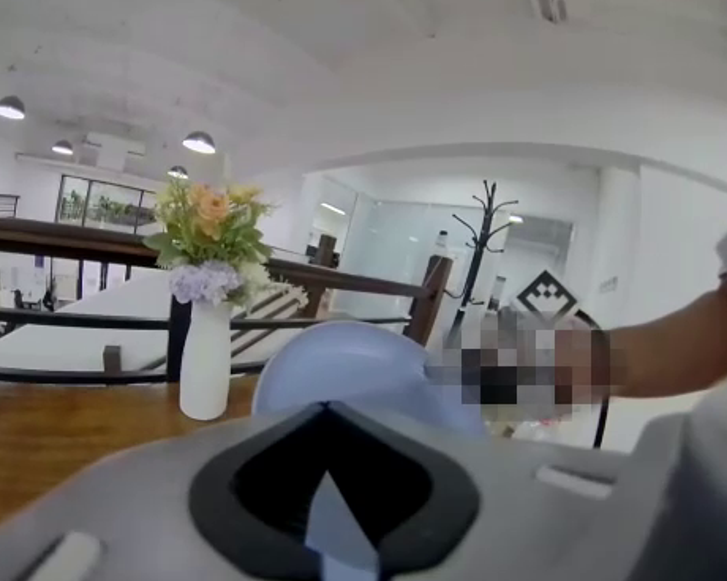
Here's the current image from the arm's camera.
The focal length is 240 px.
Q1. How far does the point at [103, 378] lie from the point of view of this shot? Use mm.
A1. 387 mm

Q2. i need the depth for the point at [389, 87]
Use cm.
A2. 201.3 cm

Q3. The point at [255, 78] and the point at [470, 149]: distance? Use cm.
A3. 336.5 cm

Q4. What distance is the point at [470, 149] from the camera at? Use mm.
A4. 1659 mm

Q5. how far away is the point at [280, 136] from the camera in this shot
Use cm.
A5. 323.3 cm

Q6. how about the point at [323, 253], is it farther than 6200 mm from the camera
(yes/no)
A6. no

